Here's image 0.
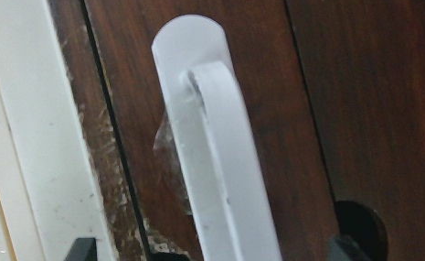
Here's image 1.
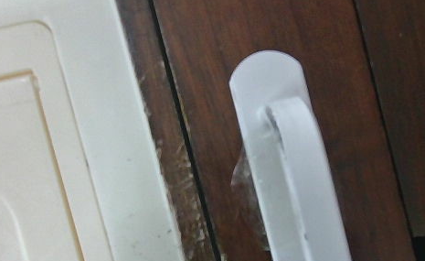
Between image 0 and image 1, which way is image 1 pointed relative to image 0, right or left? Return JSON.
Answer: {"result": "left"}
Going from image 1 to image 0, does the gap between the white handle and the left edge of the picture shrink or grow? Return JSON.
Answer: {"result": "shrink"}
